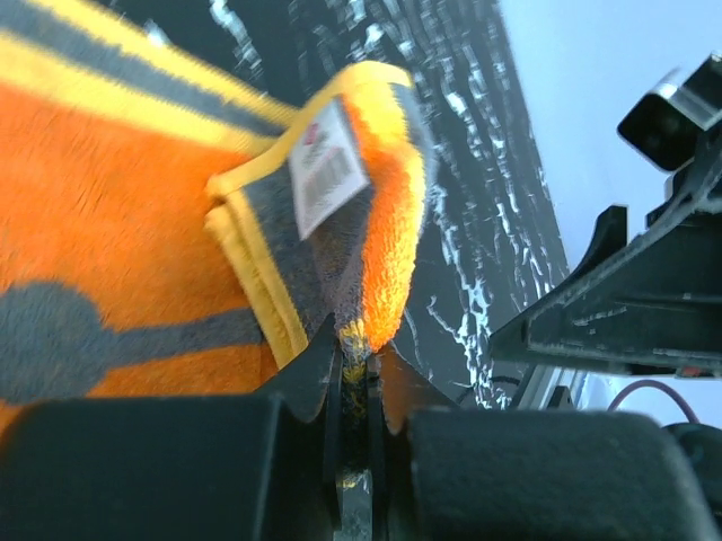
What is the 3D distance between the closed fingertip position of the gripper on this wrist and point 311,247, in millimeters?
32

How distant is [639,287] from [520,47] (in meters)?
0.419

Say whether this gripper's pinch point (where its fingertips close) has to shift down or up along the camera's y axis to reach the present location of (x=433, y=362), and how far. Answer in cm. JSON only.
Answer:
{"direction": "down", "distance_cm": 3.5}

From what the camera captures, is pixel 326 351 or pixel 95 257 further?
pixel 95 257

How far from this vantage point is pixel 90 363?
5.02 inches

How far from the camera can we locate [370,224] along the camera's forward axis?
12.8 cm

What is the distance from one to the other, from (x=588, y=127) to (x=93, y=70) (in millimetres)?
513

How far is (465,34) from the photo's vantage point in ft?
1.232

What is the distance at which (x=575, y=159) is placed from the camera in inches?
20.57

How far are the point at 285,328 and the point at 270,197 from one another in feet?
0.166

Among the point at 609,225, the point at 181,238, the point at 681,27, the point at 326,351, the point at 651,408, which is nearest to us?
the point at 326,351

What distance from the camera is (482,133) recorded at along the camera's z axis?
1.230 ft

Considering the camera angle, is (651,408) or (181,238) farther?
(651,408)

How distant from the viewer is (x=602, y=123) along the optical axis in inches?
19.46

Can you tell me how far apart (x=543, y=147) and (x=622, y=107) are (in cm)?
8.9

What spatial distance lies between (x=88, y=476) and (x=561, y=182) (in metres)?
0.582

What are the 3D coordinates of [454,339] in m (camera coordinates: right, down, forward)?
(0.061, 0.044, 0.295)

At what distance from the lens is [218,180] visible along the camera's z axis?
16.7 centimetres

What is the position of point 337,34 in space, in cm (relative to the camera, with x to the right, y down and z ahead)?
(-1.4, -13.2, 23.9)

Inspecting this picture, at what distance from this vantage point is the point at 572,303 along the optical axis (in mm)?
171

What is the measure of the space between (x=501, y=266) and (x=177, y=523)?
0.366 metres

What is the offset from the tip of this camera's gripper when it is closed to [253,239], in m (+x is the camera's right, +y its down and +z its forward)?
(-0.039, -0.033, 0.016)

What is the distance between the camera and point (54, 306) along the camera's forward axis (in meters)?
0.122

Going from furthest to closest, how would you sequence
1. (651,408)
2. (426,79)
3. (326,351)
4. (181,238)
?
(651,408) > (426,79) > (181,238) > (326,351)

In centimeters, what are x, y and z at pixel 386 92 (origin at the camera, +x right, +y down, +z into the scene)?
(0.8, -6.2, 15.0)

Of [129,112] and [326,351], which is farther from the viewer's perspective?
[129,112]

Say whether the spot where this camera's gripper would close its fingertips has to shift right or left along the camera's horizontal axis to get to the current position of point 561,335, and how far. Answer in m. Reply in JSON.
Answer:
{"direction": "right", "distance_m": 0.079}
